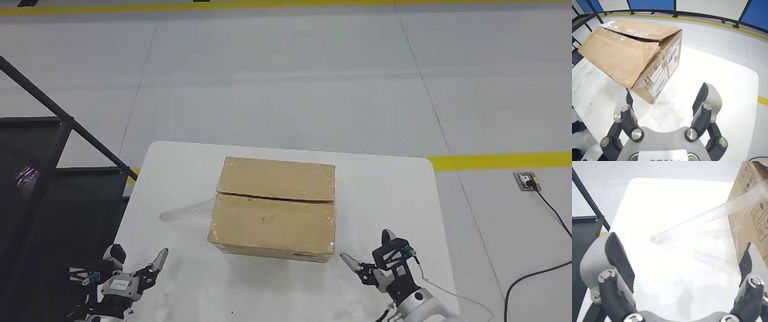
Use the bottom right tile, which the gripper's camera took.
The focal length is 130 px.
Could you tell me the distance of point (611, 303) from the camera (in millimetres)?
73

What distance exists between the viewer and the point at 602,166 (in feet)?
5.757

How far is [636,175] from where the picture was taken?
161.5 centimetres

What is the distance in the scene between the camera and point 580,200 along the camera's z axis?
4.521 ft

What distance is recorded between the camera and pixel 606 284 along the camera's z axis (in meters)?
0.079

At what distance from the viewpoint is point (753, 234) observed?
24.0cm

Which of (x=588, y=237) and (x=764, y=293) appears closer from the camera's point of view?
(x=764, y=293)

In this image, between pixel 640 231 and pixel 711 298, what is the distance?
0.804 feet

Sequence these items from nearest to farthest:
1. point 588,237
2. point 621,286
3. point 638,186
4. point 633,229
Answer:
point 621,286 → point 633,229 → point 638,186 → point 588,237

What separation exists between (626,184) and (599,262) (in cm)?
166.1

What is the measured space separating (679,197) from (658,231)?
15.6cm

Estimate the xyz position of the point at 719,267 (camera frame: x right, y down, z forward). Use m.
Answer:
(0.117, 0.063, 0.307)

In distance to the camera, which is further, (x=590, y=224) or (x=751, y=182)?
(x=590, y=224)

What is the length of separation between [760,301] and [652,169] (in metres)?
1.869

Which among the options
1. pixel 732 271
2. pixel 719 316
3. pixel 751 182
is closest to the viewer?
pixel 719 316

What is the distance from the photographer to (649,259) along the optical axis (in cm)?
32.7

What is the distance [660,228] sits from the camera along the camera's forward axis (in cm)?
37.8

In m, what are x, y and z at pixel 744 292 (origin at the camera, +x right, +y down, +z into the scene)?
(0.047, 0.033, 0.080)

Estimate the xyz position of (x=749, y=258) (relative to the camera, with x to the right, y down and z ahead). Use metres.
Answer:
(0.064, 0.013, 0.101)

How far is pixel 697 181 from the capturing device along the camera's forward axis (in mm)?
482

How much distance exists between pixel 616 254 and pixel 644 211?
1.079ft

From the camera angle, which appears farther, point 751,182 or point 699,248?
point 699,248

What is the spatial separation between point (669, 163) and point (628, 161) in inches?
23.39
